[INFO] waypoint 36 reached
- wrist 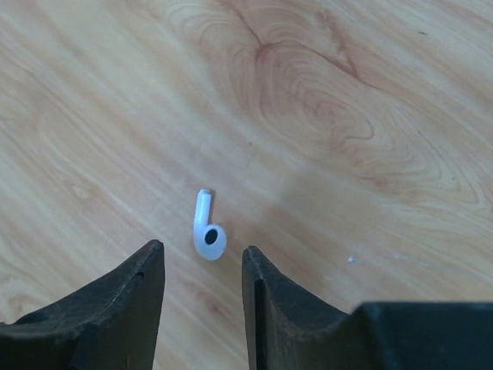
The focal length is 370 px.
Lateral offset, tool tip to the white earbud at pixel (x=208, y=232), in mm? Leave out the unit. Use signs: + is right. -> 2
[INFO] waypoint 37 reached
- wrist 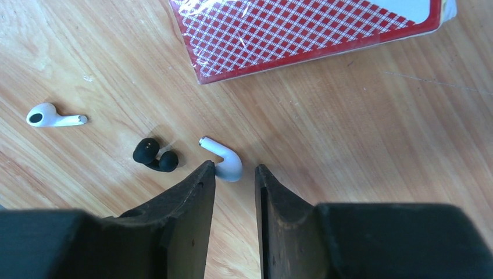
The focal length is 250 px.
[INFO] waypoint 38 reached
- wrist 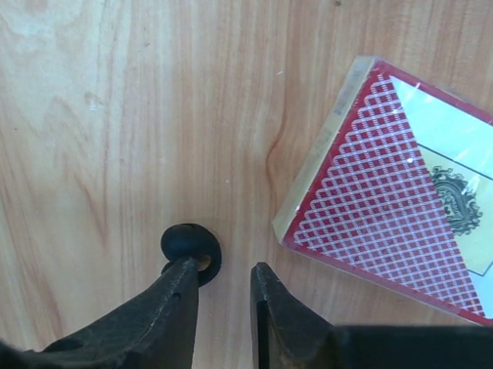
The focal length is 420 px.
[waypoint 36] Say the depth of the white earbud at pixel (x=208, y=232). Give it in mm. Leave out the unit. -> 173
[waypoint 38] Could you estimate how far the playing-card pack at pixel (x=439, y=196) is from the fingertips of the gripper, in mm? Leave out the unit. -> 77
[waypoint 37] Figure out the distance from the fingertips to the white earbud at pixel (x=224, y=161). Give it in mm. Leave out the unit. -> 7
